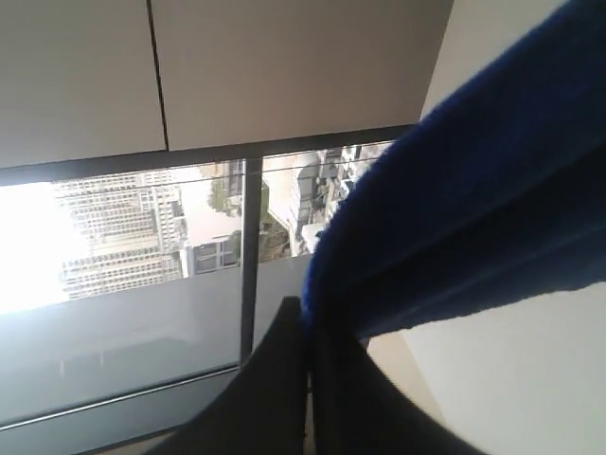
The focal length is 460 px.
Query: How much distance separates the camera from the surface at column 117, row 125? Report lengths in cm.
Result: Around 101.2 cm.
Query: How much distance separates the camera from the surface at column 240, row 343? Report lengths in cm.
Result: Around 184.8 cm.
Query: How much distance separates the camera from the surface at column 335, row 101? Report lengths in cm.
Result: Around 115.7 cm.
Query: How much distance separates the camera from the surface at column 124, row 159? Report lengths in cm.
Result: Around 109.2 cm.
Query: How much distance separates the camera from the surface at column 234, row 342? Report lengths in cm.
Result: Around 211.0 cm.
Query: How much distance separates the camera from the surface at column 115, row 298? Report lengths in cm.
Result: Around 159.0 cm.
